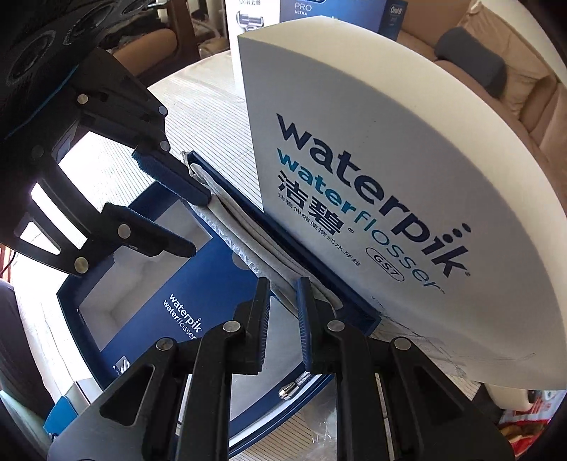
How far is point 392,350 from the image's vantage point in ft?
0.202

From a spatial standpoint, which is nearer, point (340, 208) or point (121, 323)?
point (340, 208)

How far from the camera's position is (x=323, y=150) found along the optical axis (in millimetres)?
68

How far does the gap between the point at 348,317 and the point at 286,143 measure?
4.58 inches

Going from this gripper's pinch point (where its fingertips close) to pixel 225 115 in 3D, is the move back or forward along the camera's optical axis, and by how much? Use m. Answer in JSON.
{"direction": "forward", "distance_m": 0.186}

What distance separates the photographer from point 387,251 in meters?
0.080

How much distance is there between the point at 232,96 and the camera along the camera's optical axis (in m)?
0.339

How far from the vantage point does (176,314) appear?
0.455 feet

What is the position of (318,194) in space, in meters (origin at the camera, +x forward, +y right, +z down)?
(0.090, 0.015, -0.014)

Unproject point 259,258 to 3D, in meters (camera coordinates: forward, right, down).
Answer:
(0.141, -0.015, 0.020)

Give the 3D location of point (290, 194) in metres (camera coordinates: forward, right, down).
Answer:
(0.111, 0.004, -0.017)

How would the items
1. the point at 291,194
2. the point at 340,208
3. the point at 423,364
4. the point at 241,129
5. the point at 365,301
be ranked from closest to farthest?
the point at 423,364 → the point at 340,208 → the point at 291,194 → the point at 365,301 → the point at 241,129

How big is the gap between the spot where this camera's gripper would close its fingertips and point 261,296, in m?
0.037

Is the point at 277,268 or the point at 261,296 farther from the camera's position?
the point at 277,268

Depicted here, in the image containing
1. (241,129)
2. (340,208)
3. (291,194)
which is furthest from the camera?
(241,129)

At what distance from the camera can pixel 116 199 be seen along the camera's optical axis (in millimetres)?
257

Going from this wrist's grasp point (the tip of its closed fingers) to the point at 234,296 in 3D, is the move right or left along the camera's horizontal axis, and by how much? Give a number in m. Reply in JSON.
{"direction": "left", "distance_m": 0.034}

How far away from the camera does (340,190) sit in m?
0.077

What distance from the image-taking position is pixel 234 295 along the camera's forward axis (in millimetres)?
145

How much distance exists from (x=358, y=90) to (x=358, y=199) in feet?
0.125

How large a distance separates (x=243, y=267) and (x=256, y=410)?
4.25 inches

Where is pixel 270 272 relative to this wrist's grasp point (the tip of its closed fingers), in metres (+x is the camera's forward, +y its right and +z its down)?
(0.010, -0.008, -0.008)

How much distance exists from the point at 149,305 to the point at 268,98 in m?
0.161

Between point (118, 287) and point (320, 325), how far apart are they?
0.565ft

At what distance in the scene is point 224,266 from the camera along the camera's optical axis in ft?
0.500

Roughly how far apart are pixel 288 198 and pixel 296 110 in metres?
0.057
